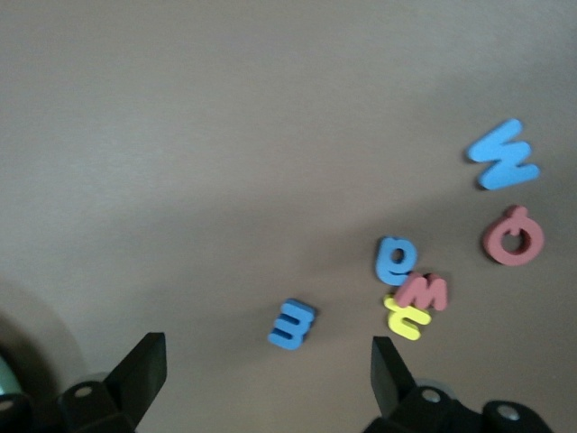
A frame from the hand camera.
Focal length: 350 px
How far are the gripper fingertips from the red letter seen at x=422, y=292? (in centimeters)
About 11.9 centimeters.
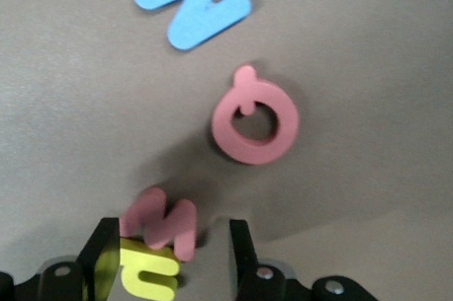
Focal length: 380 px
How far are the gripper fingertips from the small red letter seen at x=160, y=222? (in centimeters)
About 1.5 centimeters.
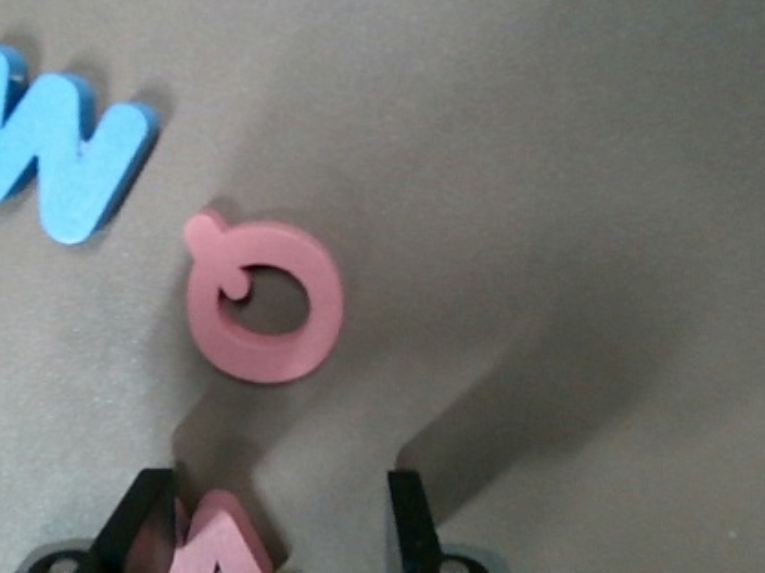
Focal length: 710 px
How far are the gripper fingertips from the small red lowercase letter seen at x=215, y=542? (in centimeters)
About 1.7 centimeters.
